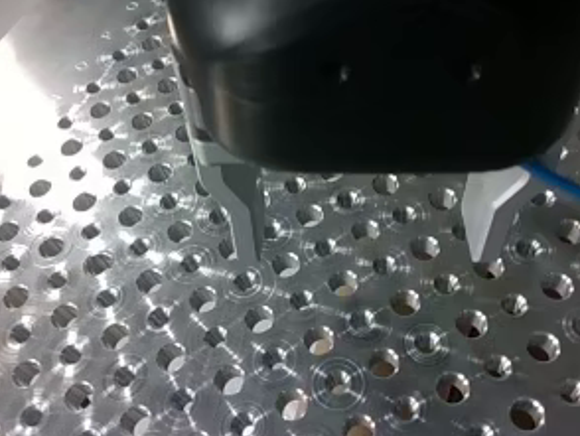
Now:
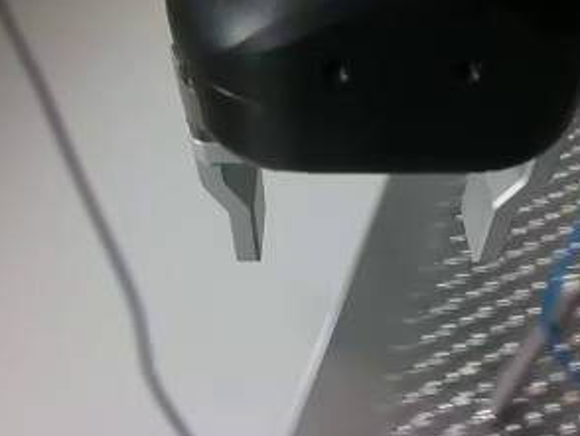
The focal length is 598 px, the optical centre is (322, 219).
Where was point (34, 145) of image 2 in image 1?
out of view
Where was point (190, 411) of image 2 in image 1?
out of view
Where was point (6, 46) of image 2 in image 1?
out of view
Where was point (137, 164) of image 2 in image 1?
out of view
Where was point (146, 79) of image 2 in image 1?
out of view
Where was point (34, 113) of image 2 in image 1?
out of view
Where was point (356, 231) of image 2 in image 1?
out of view
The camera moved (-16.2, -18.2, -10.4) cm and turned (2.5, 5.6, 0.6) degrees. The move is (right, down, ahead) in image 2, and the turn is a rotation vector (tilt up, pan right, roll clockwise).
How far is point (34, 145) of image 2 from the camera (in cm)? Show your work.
Same point in image 1: out of view, so can't triangulate
Estimated depth: about 50.3 cm
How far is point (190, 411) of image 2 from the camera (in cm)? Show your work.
Same point in image 1: out of view, so can't triangulate
Estimated depth: about 36.7 cm
